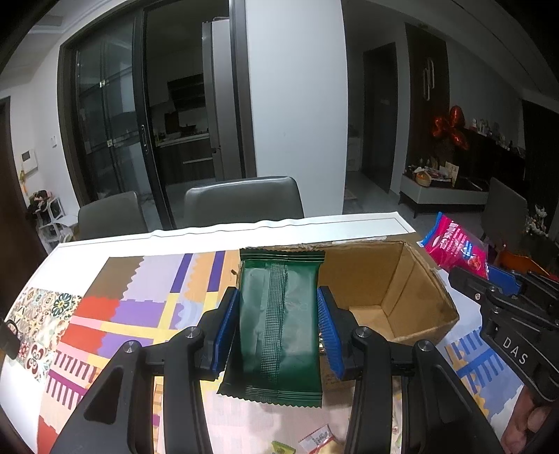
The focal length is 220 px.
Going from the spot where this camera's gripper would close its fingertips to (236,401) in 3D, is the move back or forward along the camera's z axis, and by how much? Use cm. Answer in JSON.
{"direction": "forward", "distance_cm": 10.4}

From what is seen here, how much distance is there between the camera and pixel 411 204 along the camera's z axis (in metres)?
2.190

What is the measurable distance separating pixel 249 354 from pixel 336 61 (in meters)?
1.468

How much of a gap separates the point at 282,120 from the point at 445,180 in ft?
6.636

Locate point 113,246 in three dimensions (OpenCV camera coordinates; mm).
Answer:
(-565, 29, 586)

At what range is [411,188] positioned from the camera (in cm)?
204.8

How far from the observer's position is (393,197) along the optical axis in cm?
250.2

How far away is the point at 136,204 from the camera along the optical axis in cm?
70.4

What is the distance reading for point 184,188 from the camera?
3019 mm

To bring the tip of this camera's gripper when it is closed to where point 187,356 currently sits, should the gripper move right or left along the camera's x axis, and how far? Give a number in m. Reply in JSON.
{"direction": "left", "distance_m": 0.030}

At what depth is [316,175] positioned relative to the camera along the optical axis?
1376 millimetres

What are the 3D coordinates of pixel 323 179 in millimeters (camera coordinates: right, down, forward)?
(314, -392, 1397)

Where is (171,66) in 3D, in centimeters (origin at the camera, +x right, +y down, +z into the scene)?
(-163.4, -265.4, 224.1)

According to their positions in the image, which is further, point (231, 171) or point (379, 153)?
point (379, 153)

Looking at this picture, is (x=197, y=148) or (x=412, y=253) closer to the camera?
(x=412, y=253)

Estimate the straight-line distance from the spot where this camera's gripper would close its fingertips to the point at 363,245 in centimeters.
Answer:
18.8

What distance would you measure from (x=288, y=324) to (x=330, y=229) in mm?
518

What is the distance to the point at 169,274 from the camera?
46.7cm

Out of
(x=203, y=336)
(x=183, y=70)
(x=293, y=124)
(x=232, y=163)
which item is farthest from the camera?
(x=183, y=70)

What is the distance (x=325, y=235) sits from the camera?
574 mm

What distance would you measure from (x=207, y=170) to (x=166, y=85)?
165.8 cm

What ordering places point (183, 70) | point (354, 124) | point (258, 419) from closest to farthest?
1. point (258, 419)
2. point (183, 70)
3. point (354, 124)

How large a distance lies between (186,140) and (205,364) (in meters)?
3.519

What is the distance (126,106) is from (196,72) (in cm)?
205.1

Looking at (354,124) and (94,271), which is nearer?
(94,271)

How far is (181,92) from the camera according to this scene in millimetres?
2608

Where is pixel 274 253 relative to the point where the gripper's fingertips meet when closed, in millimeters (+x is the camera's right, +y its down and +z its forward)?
(-1, -25, 3)
